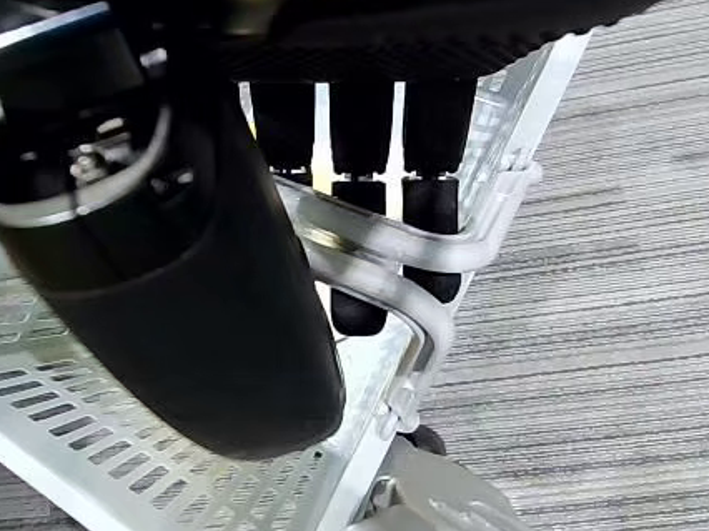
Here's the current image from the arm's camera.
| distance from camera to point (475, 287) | 592 mm. |
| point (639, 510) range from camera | 544 mm. |
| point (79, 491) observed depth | 259 mm. |
